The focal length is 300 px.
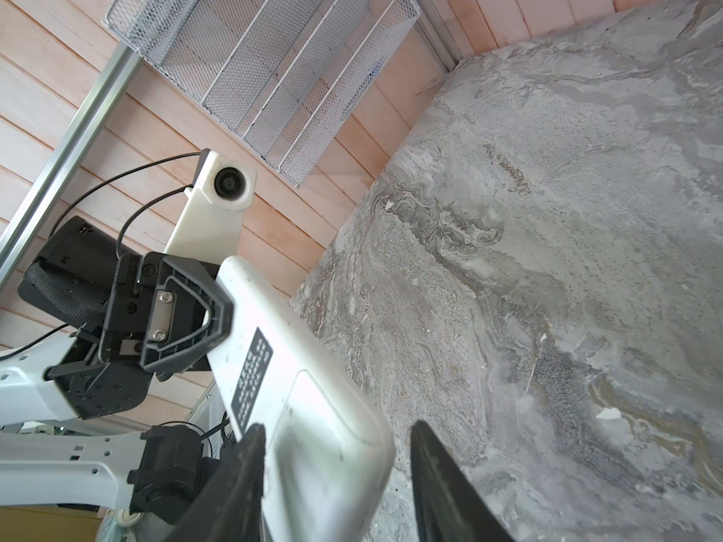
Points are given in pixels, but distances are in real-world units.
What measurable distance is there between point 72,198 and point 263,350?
60.1 cm

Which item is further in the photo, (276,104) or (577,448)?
(276,104)

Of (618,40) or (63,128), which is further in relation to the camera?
(63,128)

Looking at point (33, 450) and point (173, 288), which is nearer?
point (173, 288)

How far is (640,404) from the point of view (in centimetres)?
20.8

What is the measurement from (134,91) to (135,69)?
0.036 meters

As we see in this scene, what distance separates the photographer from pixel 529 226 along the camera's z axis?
0.322 m

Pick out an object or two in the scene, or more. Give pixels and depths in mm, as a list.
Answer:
- remote (299, 375): 95 mm

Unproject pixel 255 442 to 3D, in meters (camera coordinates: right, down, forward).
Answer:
(-0.029, 0.044, 0.082)

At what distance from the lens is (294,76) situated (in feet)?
1.608

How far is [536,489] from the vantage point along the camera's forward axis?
221 millimetres

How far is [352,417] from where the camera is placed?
8.0 cm

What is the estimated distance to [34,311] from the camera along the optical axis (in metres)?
0.501

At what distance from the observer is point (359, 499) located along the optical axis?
0.073m

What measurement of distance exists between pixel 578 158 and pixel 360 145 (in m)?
0.423

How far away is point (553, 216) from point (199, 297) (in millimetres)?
318

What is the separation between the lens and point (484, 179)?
0.399 meters

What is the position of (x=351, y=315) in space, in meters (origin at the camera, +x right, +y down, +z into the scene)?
(-0.018, 0.063, 0.453)
